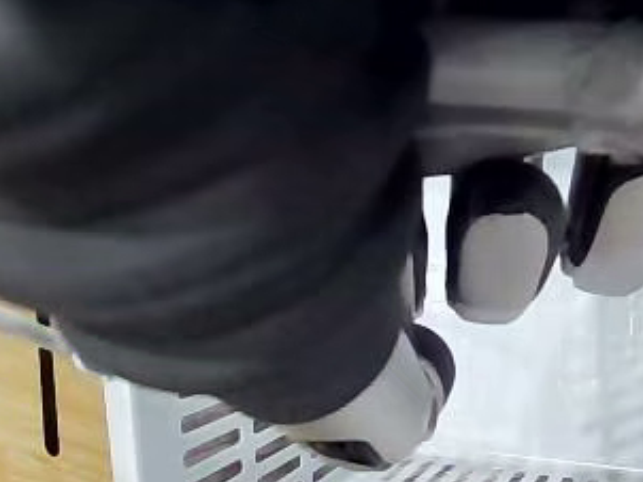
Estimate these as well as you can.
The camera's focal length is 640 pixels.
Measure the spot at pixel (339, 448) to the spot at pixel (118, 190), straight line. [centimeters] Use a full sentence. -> distance from the spot at pixel (339, 448) to the spot at pixel (118, 190) is roughly 5.7 centimeters
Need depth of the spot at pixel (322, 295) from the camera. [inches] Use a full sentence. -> The camera is separated from the spot at pixel (322, 295) by 2.6 inches.
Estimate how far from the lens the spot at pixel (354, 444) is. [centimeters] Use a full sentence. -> From where the picture was taken, the spot at pixel (354, 444) is about 9.3 centimeters away.
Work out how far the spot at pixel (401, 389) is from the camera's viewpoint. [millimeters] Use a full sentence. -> The distance between the lens and the spot at pixel (401, 389) is 88 millimeters.
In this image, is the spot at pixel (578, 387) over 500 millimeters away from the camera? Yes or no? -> no
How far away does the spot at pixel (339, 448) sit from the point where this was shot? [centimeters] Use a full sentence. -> Measured from the camera, the spot at pixel (339, 448) is 9.4 centimeters away.
